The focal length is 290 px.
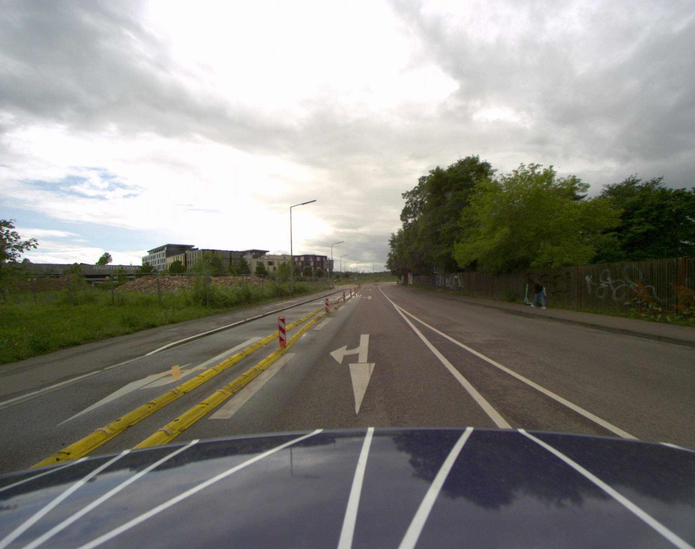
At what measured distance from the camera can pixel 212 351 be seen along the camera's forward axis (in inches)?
300

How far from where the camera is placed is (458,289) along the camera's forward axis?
26.7m

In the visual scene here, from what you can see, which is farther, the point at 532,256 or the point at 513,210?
the point at 513,210

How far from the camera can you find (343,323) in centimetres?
1124

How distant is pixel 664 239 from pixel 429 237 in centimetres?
4467

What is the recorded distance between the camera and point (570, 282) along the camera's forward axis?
506 inches

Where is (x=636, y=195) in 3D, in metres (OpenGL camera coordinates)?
(50.71, 13.85, -47.30)

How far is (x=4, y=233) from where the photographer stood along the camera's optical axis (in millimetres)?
12386

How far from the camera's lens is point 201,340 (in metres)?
8.80

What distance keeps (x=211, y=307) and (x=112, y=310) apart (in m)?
5.29

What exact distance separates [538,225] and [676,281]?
26.7 ft

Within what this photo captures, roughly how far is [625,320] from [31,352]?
17.1 m

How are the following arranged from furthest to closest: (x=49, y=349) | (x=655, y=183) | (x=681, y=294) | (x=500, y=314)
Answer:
(x=655, y=183) > (x=500, y=314) > (x=681, y=294) > (x=49, y=349)

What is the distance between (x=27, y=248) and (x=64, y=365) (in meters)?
9.00

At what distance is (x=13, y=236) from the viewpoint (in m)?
12.3

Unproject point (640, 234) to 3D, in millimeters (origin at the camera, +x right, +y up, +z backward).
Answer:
(47746, 6558, -43704)

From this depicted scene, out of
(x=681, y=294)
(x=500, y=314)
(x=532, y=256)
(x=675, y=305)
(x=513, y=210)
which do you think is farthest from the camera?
(x=513, y=210)

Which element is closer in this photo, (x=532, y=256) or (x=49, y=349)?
(x=49, y=349)

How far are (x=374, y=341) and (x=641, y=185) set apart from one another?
219ft

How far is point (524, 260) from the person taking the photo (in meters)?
16.3

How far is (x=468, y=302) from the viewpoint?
1860cm

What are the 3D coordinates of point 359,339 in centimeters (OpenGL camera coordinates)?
(38, -184, -826)

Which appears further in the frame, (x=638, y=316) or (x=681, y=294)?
(x=638, y=316)
